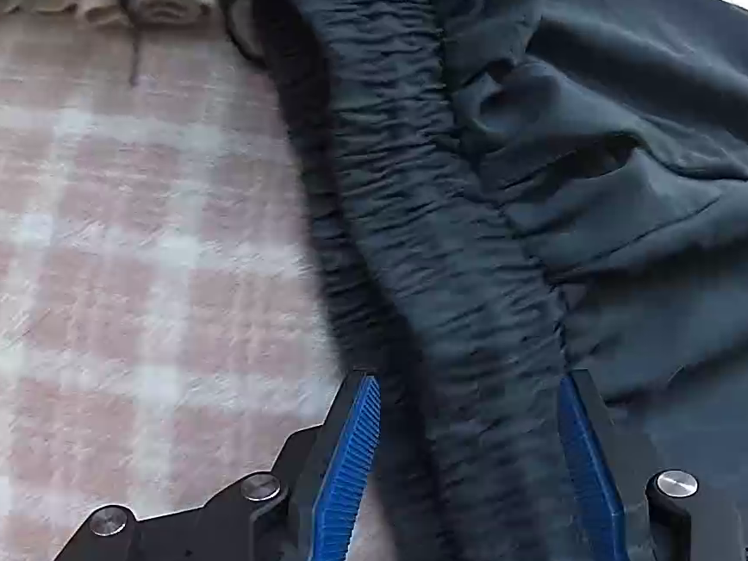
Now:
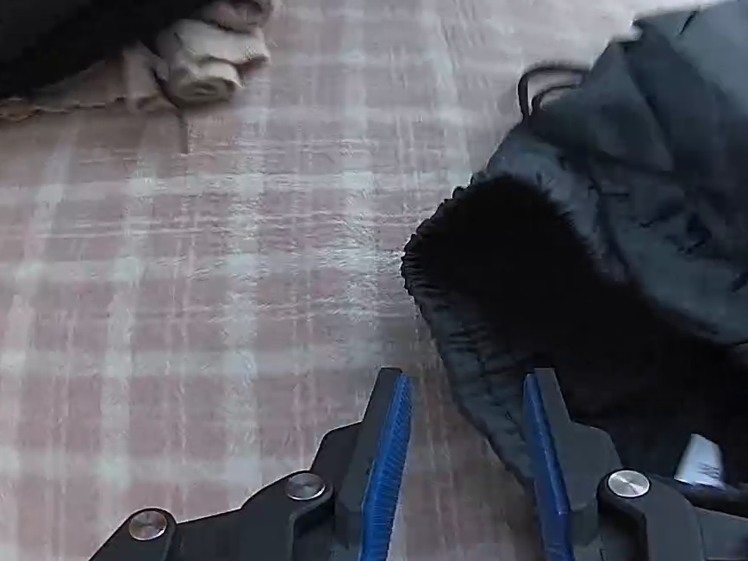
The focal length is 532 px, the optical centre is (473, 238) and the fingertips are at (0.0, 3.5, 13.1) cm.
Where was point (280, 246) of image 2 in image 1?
[231, 232]
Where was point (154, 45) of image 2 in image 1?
out of view
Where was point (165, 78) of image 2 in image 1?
out of view
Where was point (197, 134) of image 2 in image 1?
[153, 66]
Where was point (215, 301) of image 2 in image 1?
[136, 291]
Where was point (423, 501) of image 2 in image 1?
out of view
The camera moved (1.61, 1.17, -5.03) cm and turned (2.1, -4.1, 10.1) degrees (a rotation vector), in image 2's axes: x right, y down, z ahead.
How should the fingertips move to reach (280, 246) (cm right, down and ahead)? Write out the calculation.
Same point in image 1: (231, 232)
Lens distortion: large, but it has little effect on this depth
Corrected for the turn = (231, 232) rotated by (-2.1, 4.1, -10.1) degrees = (279, 289)
Disparity in y = 289 - 246 = 43 px
Pixels from centre = 289 - 238 = 51 px
Depth = (focal length × move down - pixels from centre × move ahead) / disparity = (532 × 1.17 - 51 × (-5.03)) / 43 = (622.44 - (-256.53)) / 43 = 878.97 / 43 = 20.4 cm
Right of the camera ≈ -7.7 cm
Down from the camera ≈ 0.3 cm
From the fingertips = (right, down, depth) - fingertips = (-7.7, 0.3, 20.4) - (0.0, 3.5, 13.1) = (-7.7, -3.2, 7.3) cm
Would the fingertips close on that exact spot? no
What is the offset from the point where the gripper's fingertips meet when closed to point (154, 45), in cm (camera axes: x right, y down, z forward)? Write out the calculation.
Same point in image 1: out of view, so can't triangulate
Depth by eye ≈ 20.6 cm
Right of the camera ≈ -15.0 cm
Down from the camera ≈ -9.1 cm
From the fingertips = (right, down, depth) - fingertips = (-15.0, -9.1, 20.6) - (0.0, 3.5, 13.1) = (-15.0, -12.6, 7.5) cm
Would the fingertips close on that exact spot? no
